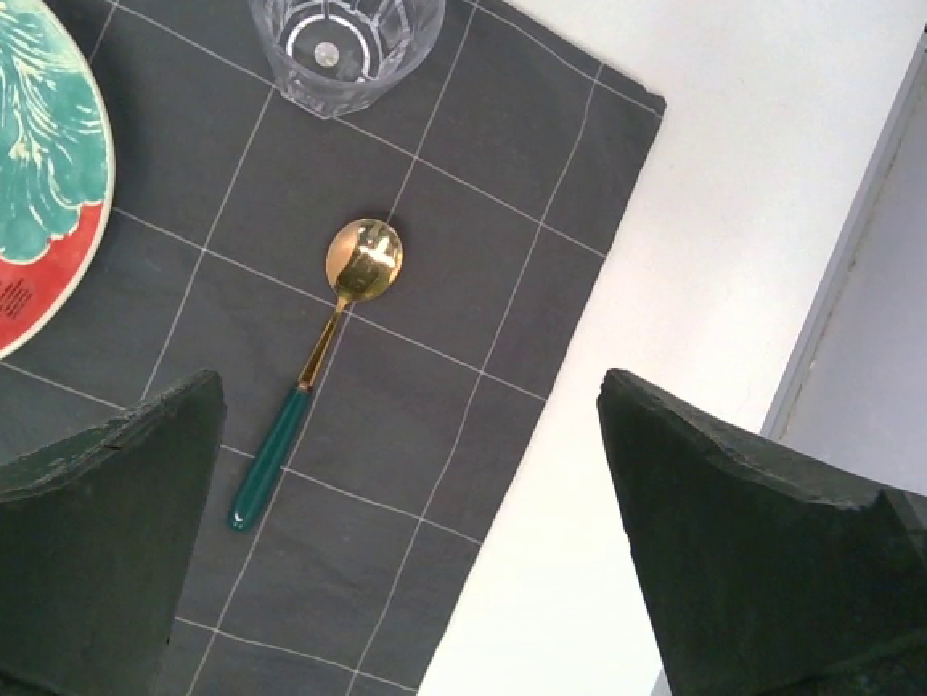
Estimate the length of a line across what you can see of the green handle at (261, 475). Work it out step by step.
Actual size ≈ 8.4 cm
Endpoints: (237, 530), (302, 389)
Size in pixels = √((302 − 237)² + (530 − 389)²) = 155 px
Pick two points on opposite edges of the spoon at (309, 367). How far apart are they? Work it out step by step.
Actual size ≈ 18.5 cm
Endpoints: (231, 525), (383, 221)
Size in pixels = √((383 − 231)² + (525 − 221)²) = 340 px
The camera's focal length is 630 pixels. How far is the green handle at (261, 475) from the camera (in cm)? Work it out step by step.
Distance from the camera = focal length × actual size / size in pixels = 630 × 8.4 / 155 = 34.1 cm
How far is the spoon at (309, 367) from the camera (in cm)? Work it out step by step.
Distance from the camera = focal length × actual size / size in pixels = 630 × 18.5 / 340 = 34.3 cm
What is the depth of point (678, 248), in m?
0.409
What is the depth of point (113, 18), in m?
0.319
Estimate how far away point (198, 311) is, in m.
0.337
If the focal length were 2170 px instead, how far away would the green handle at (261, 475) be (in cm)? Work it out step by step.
Distance from the camera = focal length × actual size / size in pixels = 2170 × 8.4 / 155 = 117.6 cm
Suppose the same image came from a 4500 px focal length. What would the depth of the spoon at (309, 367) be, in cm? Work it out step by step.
Distance from the camera = focal length × actual size / size in pixels = 4500 × 18.5 / 340 = 244.9 cm
